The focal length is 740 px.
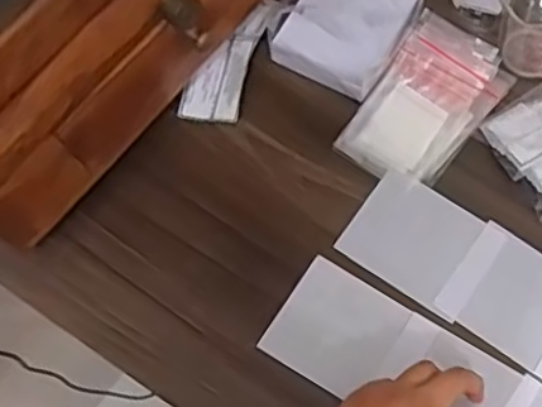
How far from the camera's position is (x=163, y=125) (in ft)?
2.043

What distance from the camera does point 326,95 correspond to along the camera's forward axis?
62.4cm

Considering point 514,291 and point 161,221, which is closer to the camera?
point 514,291

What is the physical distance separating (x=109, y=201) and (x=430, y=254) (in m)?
0.245

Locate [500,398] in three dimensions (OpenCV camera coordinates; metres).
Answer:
(0.167, 0.143, 0.513)

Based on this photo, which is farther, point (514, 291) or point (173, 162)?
point (173, 162)

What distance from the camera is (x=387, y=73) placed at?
612mm

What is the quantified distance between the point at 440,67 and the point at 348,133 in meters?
0.093

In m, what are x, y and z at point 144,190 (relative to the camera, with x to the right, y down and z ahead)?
(-0.090, -0.008, 0.605)

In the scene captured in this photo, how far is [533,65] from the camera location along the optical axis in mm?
578

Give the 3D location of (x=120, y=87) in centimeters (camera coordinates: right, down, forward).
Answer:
(-9.7, -7.7, 55.9)

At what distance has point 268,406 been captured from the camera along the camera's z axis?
1.758 ft

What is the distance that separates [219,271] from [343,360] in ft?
0.382

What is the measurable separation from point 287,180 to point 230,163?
45 mm

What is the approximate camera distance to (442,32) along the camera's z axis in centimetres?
60.4

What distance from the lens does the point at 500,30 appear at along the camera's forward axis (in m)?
0.613

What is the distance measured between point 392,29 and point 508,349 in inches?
10.76

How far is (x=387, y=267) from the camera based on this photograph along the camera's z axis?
1.858 feet

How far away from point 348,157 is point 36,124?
0.221 m

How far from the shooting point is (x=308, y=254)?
1.892 ft
